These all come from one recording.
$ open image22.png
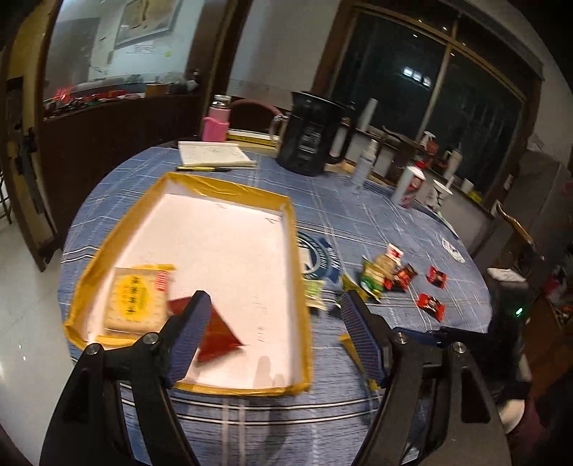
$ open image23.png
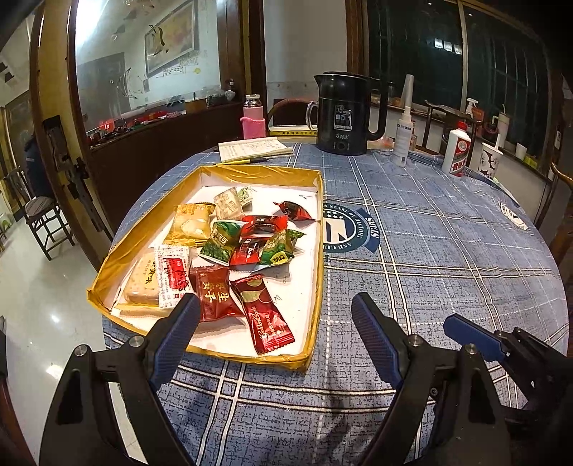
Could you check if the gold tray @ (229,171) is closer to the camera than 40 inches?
Yes.
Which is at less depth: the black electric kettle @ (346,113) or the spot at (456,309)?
The spot at (456,309), it seems.
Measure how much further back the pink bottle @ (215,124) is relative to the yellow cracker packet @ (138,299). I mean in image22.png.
About 18.0 inches further away.
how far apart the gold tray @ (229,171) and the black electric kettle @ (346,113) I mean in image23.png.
~14.0 inches
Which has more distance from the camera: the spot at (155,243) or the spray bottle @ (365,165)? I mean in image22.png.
It's the spray bottle @ (365,165).
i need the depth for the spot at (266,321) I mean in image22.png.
Estimated at 9.1 inches.
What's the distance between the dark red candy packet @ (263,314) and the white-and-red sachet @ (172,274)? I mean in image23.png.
Just about 3.7 inches.
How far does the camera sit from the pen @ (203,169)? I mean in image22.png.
Maybe 18.6 inches.
